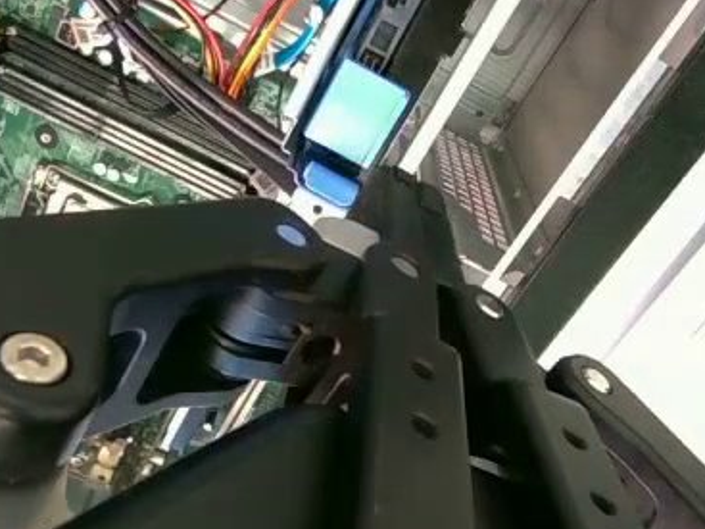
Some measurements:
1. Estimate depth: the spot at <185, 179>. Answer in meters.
roughly 0.382m
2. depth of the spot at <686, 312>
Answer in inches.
roughly 17.0in
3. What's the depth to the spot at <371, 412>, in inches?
roughly 3.3in
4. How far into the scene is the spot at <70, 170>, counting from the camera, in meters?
roughly 0.382m
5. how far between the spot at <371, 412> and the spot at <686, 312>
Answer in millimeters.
roughly 396mm
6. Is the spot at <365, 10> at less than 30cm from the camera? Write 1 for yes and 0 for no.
1
